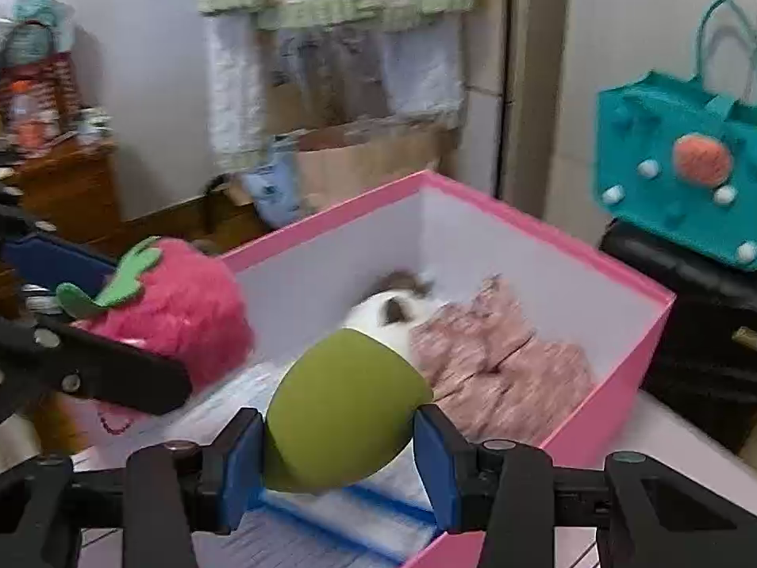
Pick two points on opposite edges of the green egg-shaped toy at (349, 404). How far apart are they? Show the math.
Actual span ≈ 4.2 cm
Edges: (294, 492), (386, 346)
Span in the image = √((386 - 294)² + (492 - 346)²) = 173 px
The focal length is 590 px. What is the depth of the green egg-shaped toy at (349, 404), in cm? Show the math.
Depth = focal length · actual span / span in the image = 590 · 4.2 / 173 = 14.3 cm
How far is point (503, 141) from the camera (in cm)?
90.7
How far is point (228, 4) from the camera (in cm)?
92.9
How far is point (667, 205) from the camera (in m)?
0.751
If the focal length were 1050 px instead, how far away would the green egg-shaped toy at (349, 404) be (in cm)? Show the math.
Depth = focal length · actual span / span in the image = 1050 · 4.2 / 173 = 25.5 cm
